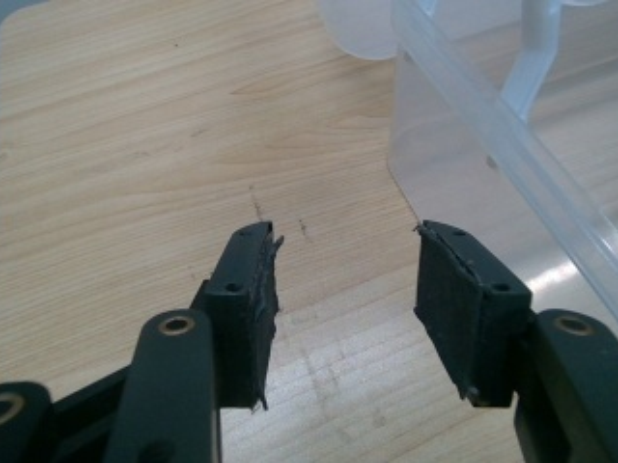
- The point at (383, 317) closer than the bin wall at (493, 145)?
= no
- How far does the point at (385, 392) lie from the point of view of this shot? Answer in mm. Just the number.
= 184
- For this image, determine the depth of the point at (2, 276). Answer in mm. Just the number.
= 226
